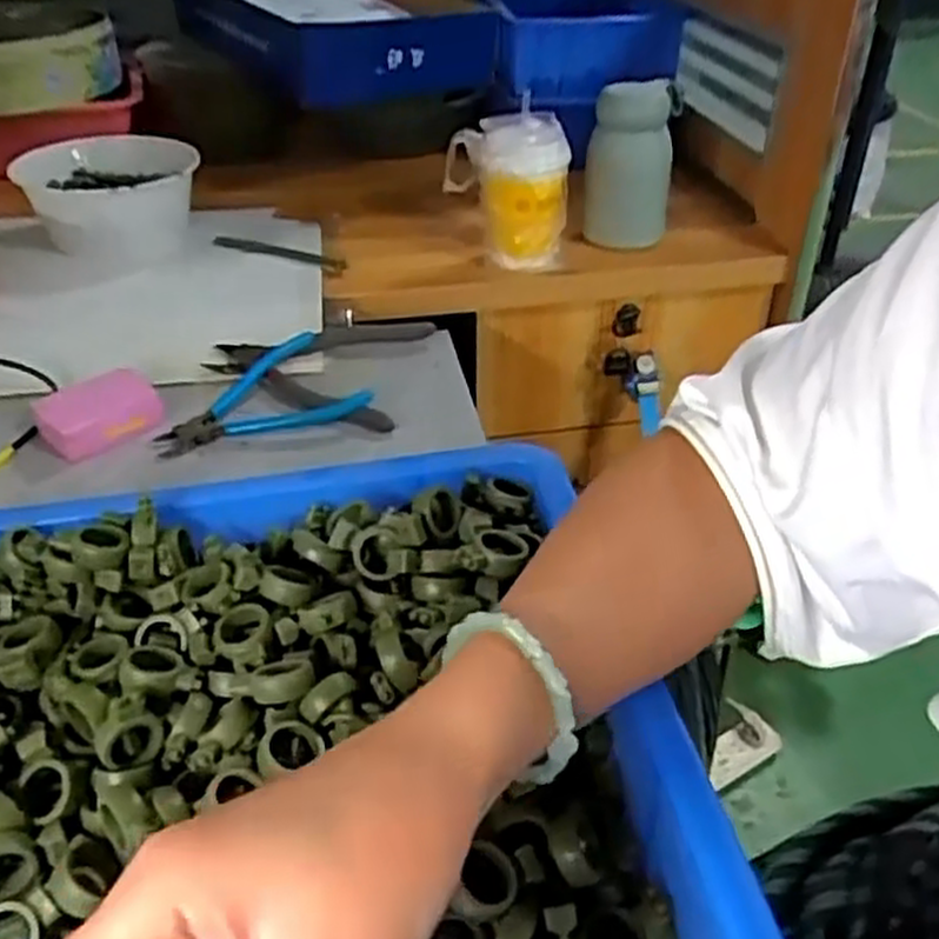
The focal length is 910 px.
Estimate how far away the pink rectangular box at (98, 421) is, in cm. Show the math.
Edges: (42, 438), (154, 388)
Actual span parallel to the image plane ≈ 8.7 cm
Apparent span = sqrt((154 - 42)^2 + (438 - 388)^2) = 123 px
Distance from the camera = focal length * actual span / apparent span = 910 * 8.7 / 123 = 64.4 cm
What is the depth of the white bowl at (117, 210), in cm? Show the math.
Edges: (7, 167), (199, 166)
Actual span parallel to the image plane ≈ 18.9 cm
Apparent span = sqrt((199 - 7)^2 + (167 - 166)^2) = 192 px
Distance from the camera = focal length * actual span / apparent span = 910 * 18.9 / 192 = 89.6 cm
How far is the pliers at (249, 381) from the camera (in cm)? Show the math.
Edges: (154, 442), (371, 395)
Actual span parallel to the image plane ≈ 16.5 cm
Apparent span = sqrt((371 - 154)^2 + (442 - 395)^2) = 222 px
Distance from the camera = focal length * actual span / apparent span = 910 * 16.5 / 222 = 67.6 cm
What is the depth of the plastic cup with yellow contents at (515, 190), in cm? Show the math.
Edges: (525, 90), (525, 269)
Actual span parallel to the image plane ≈ 16.4 cm
Apparent span = 269 - 90 = 179 px
Distance from the camera = focal length * actual span / apparent span = 910 * 16.4 / 179 = 83.4 cm
